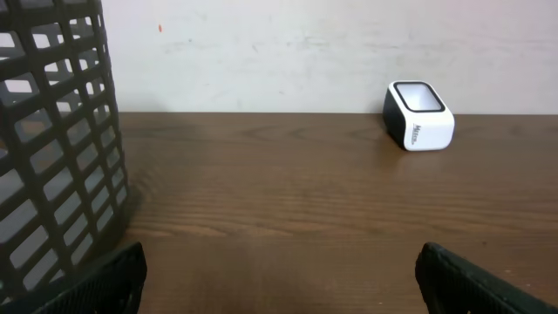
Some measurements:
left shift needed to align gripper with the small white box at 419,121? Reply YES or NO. NO
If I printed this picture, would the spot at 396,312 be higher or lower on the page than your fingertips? lower
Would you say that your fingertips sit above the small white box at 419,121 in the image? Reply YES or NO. NO
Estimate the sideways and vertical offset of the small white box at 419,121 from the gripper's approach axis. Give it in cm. 22.4 centimeters right / 7.7 centimeters down
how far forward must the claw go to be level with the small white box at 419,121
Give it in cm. around 36.5 centimeters
